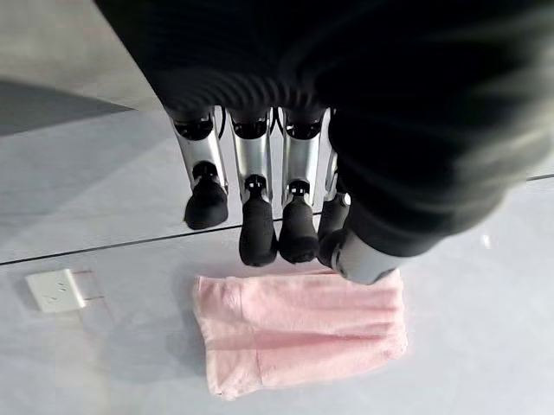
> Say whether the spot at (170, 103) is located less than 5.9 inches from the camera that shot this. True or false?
true
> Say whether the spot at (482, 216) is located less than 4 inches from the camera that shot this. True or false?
true
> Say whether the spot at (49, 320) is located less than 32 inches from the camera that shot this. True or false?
true
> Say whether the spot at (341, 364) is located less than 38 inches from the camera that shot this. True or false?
true
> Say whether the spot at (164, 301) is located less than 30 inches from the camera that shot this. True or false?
true
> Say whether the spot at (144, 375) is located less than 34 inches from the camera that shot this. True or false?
true
